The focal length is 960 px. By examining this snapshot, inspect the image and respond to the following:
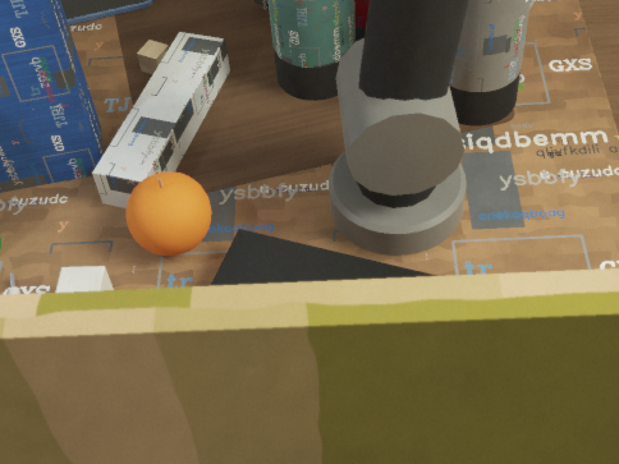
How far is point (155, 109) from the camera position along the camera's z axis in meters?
0.836

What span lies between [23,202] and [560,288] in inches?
23.28

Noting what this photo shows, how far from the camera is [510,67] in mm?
812

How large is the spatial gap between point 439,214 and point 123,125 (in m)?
0.284

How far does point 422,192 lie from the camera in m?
0.748

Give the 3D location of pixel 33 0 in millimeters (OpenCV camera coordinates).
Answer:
(-203, -170, 699)

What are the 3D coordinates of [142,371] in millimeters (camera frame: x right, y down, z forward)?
(-65, 54, 369)

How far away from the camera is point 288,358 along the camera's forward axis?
14.28 inches

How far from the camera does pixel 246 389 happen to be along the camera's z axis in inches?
14.97

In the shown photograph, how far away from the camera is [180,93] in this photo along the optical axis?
2.776ft

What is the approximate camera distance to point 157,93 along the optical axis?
33.40 inches

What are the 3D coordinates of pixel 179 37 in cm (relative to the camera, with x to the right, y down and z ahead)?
(-12.2, -18.3, 89.6)

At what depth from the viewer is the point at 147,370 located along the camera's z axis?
36.8 cm

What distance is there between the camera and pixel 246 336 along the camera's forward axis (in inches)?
13.81
